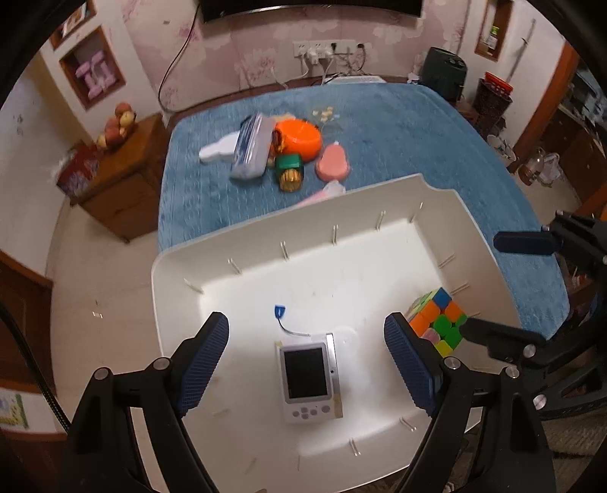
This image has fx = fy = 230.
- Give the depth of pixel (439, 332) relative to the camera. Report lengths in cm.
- about 17.9 cm
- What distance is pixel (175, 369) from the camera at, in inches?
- about 2.7 in
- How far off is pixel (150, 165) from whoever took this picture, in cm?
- about 73.3 cm
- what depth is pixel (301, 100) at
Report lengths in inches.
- about 16.2 in
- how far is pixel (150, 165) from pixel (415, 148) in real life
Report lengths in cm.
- about 90.9 cm
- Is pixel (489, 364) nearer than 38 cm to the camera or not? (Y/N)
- Y
